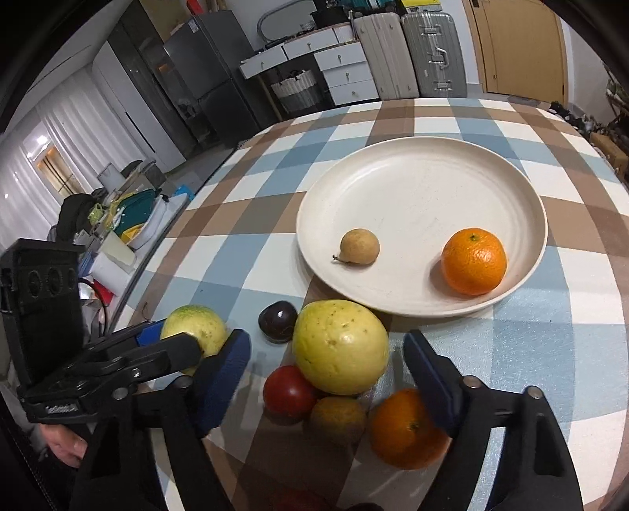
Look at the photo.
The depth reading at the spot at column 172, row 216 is 65 centimetres.
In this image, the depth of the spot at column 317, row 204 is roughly 21 centimetres.
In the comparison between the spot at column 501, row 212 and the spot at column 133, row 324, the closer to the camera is the spot at column 501, row 212.
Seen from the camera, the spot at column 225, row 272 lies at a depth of 23 centimetres.
